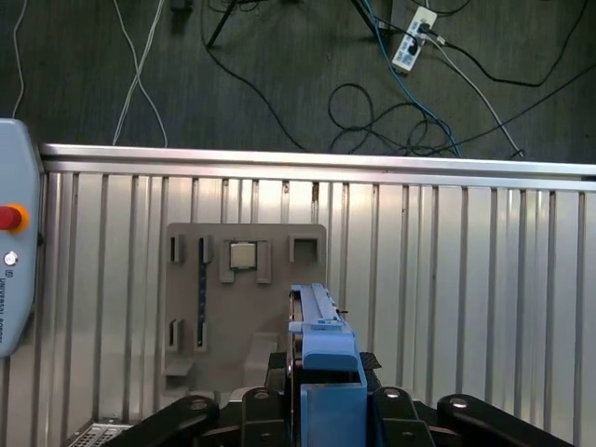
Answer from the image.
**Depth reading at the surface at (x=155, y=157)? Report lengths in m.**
~0.5 m

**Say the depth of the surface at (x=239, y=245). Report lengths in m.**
~0.5 m

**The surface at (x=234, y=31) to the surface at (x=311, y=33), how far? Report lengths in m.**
~0.3 m

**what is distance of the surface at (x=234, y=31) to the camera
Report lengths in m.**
~1.3 m

